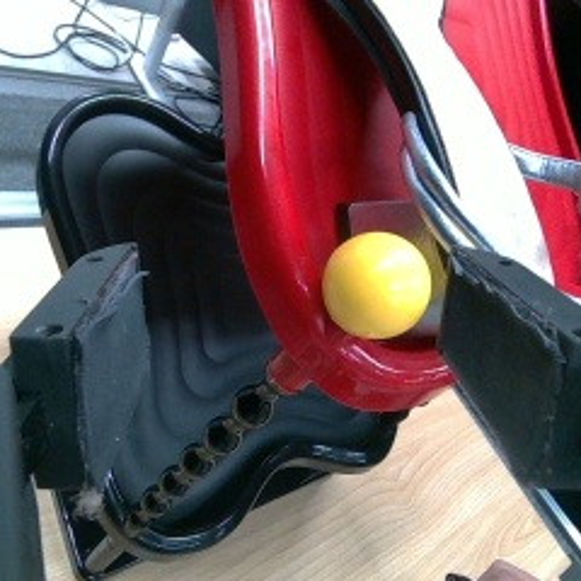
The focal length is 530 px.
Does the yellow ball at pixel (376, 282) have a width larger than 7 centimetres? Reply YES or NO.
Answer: NO
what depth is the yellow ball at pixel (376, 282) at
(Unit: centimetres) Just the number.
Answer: 14.6
